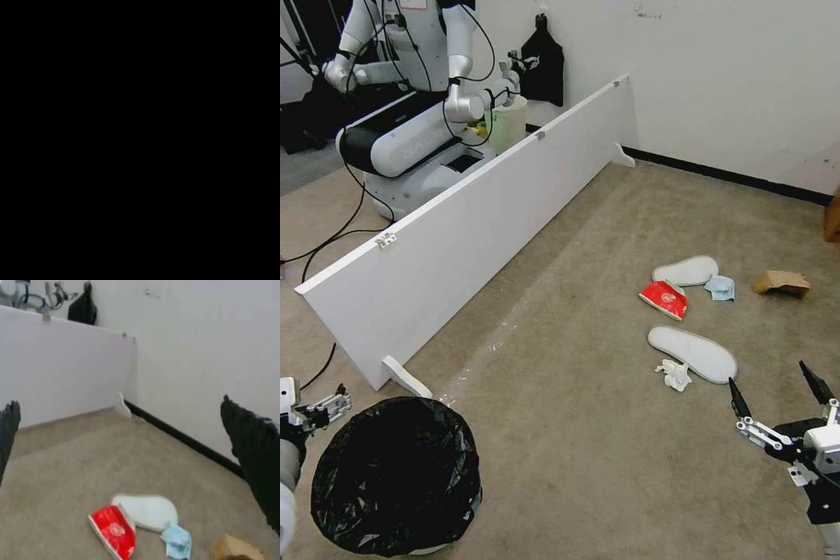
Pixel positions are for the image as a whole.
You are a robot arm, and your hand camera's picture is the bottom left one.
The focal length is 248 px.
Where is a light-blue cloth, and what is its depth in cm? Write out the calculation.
Location: (178, 541)
Opposite edges: (161, 538), (191, 544)
Span in pixels = √((191 - 161)² + (544 - 538)²) = 31 px
Real span ≈ 9.8 cm
Distance from the camera = focal length × real span / span in pixels = 248 × 9.8 / 31 = 78.4 cm
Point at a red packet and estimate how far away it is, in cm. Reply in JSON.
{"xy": [113, 532], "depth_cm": 75.2}
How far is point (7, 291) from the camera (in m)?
1.163
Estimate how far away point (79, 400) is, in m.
1.420
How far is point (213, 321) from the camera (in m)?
1.495
